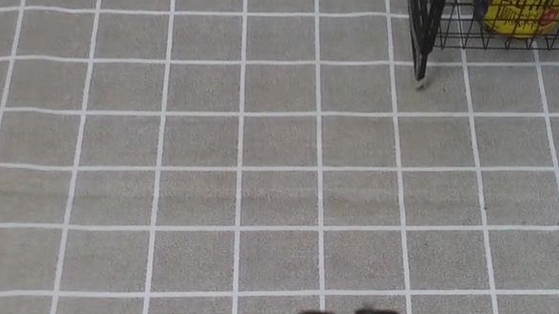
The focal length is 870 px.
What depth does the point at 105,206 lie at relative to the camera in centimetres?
50.4

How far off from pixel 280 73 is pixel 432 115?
100 millimetres

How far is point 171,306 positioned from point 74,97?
152 millimetres

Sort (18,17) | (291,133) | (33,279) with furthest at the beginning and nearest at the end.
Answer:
(18,17) → (291,133) → (33,279)

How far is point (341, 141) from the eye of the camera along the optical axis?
52.5 cm

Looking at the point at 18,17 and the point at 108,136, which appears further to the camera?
the point at 18,17

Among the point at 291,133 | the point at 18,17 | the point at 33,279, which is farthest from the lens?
the point at 18,17

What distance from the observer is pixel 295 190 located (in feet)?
1.67

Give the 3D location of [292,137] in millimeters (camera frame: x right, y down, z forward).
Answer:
(8, -12, 527)

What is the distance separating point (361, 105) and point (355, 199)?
0.218ft

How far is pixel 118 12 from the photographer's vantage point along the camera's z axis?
1.890 feet

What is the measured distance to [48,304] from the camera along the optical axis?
1.555ft

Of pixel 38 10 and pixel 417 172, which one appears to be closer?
pixel 417 172

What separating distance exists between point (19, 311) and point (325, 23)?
0.849ft

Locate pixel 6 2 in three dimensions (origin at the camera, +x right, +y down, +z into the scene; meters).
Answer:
(-0.178, -0.101, 0.581)

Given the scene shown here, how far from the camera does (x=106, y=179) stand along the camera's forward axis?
0.51m

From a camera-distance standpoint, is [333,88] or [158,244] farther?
[333,88]

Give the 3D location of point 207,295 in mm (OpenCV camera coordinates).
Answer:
(-39, 76, 478)

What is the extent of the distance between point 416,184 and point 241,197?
10.3cm

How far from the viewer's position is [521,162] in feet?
1.69

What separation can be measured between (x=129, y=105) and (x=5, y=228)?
104 millimetres

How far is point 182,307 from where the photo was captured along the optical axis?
474mm

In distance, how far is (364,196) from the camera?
0.51 meters
